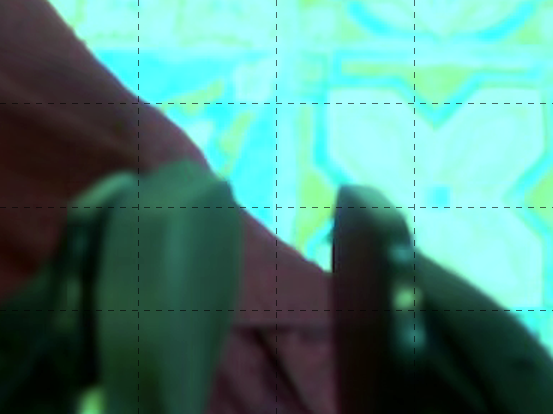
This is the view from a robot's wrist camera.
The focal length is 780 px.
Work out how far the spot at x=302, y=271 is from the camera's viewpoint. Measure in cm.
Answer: About 21.6 centimeters
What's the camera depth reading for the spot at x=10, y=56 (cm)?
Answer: About 21.3 centimeters
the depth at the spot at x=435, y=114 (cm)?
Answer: About 23.5 centimeters
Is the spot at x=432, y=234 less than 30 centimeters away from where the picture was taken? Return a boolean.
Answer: True
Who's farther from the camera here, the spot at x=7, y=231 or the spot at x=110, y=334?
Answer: The spot at x=7, y=231
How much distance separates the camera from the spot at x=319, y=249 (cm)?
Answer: About 22.1 centimeters
